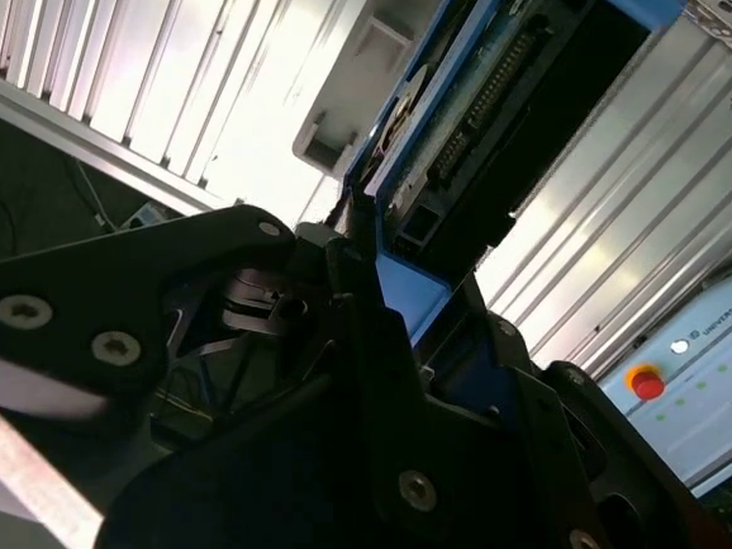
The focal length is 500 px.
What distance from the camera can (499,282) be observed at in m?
0.529

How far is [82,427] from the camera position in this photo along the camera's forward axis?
64 millimetres

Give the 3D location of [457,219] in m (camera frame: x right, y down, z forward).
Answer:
(0.022, -0.013, 0.123)

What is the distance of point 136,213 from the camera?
4.625 feet

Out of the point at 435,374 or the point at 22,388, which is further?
the point at 435,374

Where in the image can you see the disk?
(476, 114)

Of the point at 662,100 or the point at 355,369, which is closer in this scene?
the point at 355,369

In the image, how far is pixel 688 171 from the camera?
462 millimetres

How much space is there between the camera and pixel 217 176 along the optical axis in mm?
495

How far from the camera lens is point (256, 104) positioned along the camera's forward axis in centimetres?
45.9

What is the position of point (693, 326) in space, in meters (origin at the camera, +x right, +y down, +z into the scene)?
(0.326, 0.052, 0.493)

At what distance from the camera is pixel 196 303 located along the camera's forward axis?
0.096 metres

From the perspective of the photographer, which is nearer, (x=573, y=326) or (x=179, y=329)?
(x=179, y=329)

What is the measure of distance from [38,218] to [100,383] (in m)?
1.657

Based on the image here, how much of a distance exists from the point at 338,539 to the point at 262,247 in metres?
0.059

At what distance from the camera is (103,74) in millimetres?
455

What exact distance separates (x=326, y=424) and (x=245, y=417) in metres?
0.012

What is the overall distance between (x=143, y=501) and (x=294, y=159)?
450 mm
